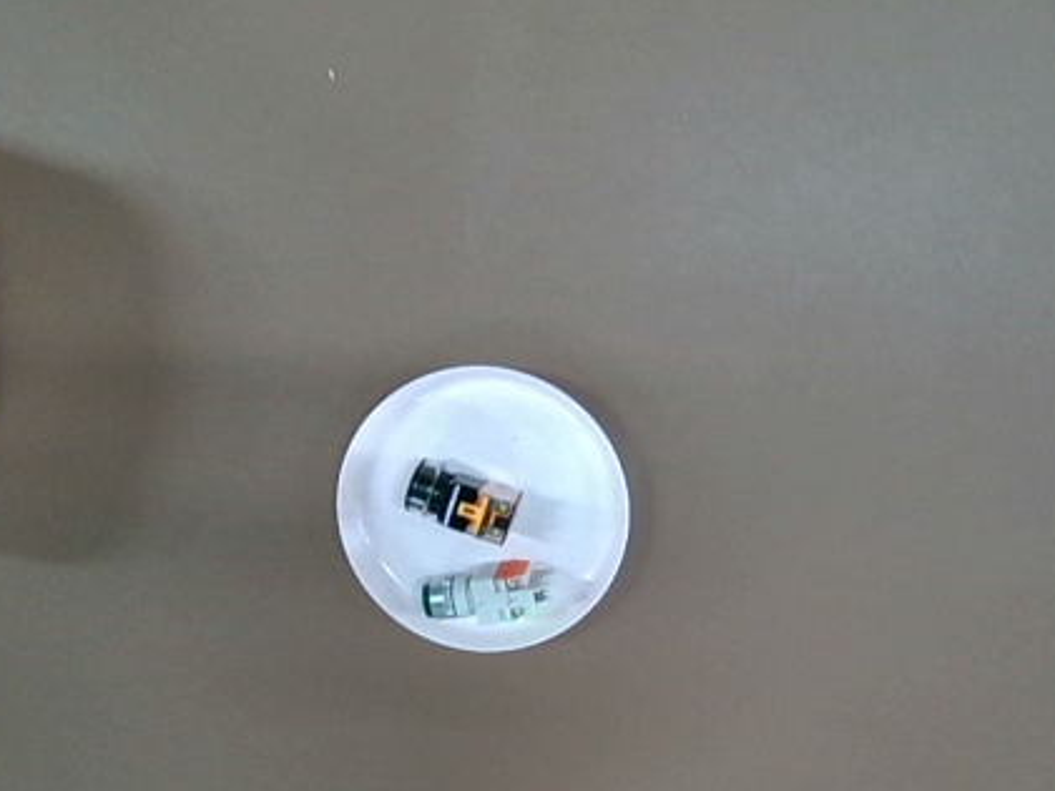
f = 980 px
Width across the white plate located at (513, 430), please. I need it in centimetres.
18.3 centimetres
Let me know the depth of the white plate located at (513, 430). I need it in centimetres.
60.6 centimetres
